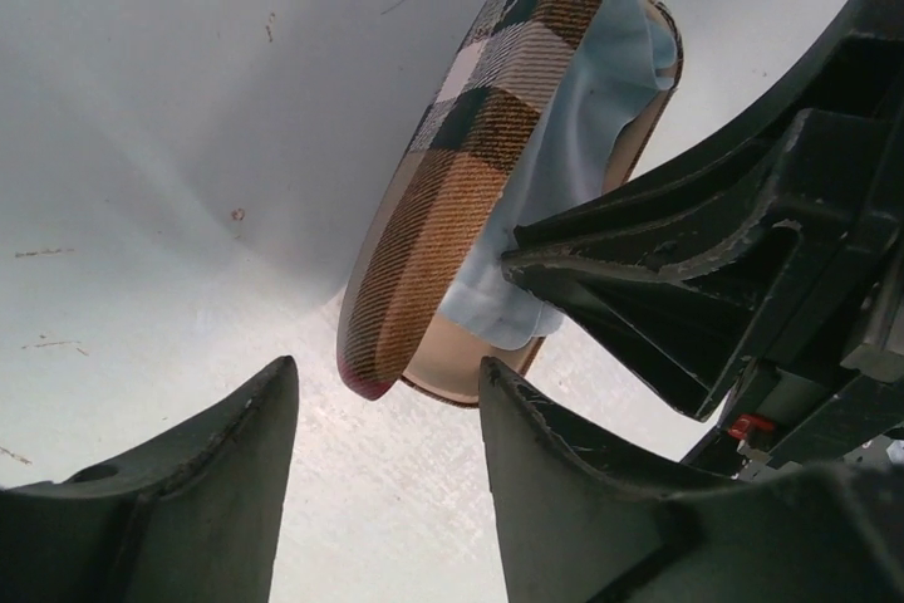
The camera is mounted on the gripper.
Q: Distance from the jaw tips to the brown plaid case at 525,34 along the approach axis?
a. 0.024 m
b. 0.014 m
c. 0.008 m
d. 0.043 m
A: d
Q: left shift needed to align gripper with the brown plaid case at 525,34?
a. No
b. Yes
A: a
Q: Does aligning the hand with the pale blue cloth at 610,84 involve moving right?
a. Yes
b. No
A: a
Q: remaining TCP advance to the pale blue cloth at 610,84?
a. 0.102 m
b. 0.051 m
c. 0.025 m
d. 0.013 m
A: a
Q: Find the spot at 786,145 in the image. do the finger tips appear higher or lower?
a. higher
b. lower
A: b
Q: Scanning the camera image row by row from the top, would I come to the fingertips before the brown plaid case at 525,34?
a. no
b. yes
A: a
